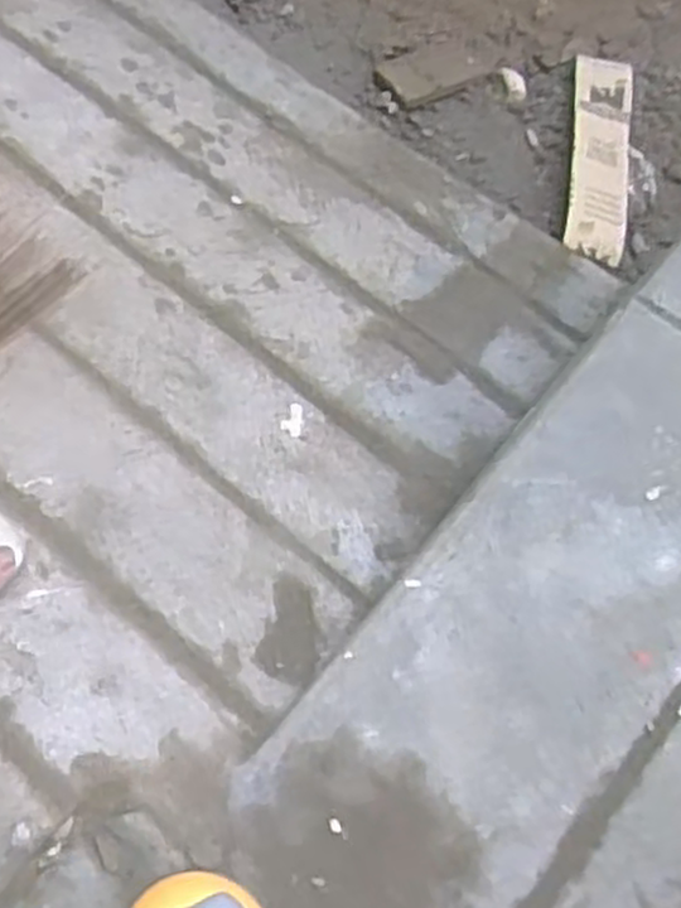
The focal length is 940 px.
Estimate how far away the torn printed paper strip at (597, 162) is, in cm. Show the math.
Endpoints: (607, 59), (592, 259)
Physical size ≈ 22.1 cm
Size in pixels = √((607 − 592)² + (259 − 59)²) = 201 px
Distance from the camera = focal length × physical size / size in pixels = 940 × 22.1 / 201 = 103.4 cm
